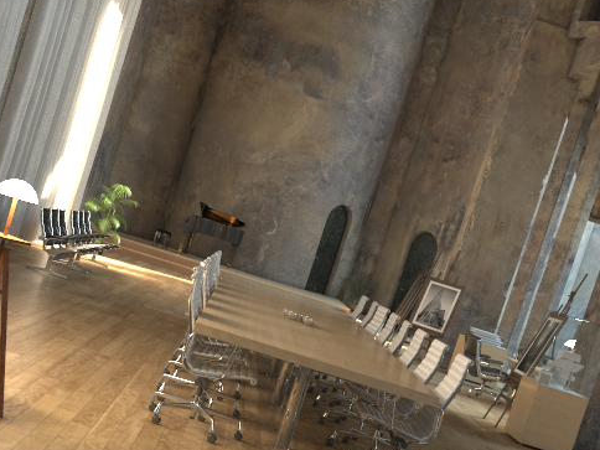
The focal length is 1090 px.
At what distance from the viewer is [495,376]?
52.3 ft

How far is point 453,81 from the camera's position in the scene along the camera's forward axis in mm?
27752

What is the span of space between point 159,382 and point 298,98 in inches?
731

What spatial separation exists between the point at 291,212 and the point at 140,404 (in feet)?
62.1

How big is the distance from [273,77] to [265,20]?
143 centimetres

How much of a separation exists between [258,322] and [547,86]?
43.7 feet

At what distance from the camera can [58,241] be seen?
15617mm

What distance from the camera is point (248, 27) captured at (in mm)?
27040

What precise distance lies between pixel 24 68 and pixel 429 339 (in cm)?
786

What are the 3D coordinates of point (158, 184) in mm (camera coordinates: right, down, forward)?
(-3557, -1007, 27376)

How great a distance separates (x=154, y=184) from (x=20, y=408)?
69.4ft

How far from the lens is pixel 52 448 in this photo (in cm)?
562

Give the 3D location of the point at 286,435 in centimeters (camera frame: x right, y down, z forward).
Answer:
(-9, 149, 759)

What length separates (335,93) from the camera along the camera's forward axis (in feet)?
86.9

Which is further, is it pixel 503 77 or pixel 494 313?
pixel 503 77

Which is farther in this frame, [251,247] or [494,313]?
[251,247]

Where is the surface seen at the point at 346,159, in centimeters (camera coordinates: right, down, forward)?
(112, -157, 2684)

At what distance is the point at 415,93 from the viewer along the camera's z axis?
2847 centimetres

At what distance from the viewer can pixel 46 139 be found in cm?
1730

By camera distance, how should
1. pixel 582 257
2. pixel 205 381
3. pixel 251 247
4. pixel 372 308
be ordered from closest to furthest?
pixel 205 381
pixel 372 308
pixel 251 247
pixel 582 257

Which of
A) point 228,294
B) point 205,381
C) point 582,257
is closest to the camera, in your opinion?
point 205,381

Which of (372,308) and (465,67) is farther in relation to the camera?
(465,67)

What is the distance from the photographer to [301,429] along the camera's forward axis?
863cm
